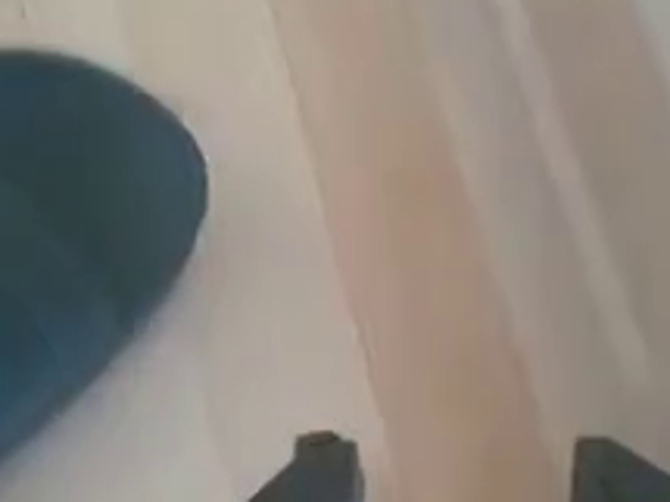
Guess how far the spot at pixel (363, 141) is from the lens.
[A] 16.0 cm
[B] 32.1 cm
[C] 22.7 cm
B
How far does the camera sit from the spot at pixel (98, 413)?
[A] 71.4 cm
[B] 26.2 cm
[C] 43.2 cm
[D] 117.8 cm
B
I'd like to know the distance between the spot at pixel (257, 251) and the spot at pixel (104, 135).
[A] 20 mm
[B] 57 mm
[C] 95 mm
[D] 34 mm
B
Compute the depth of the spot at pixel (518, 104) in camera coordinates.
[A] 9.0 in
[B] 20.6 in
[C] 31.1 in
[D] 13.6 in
D
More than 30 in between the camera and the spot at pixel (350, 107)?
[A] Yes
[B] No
B
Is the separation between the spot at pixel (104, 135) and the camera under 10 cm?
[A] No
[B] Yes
A
